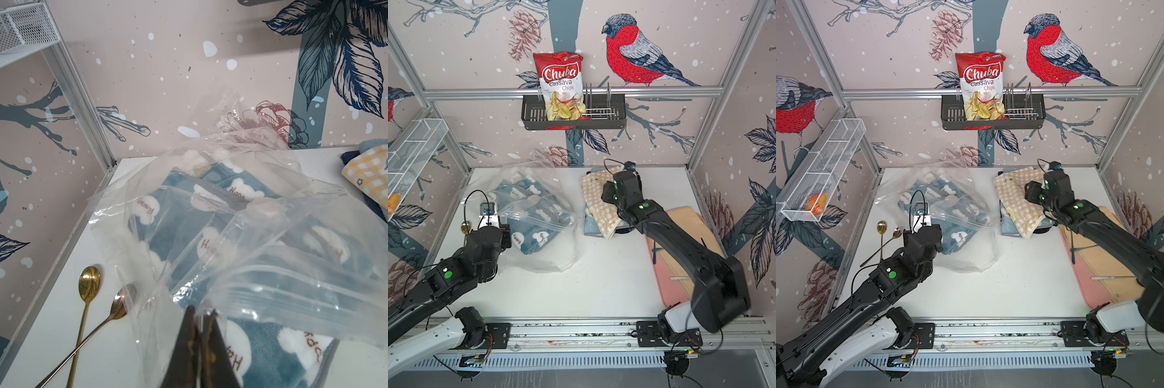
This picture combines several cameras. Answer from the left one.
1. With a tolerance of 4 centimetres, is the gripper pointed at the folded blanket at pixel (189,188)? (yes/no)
No
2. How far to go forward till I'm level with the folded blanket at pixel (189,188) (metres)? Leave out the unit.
0.308
